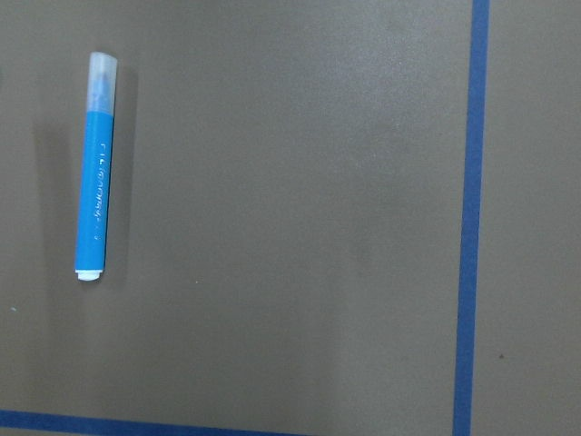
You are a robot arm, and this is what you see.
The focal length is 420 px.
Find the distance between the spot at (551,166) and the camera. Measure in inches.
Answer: Around 9.7 inches.
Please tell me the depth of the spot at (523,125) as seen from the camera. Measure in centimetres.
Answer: Around 24.8 centimetres.
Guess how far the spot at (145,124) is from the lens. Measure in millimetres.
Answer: Around 256 millimetres.
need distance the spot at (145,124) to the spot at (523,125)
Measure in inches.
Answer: Around 8.9 inches.
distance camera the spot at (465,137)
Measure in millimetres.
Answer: Around 248 millimetres.
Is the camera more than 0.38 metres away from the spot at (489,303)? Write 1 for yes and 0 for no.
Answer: 0
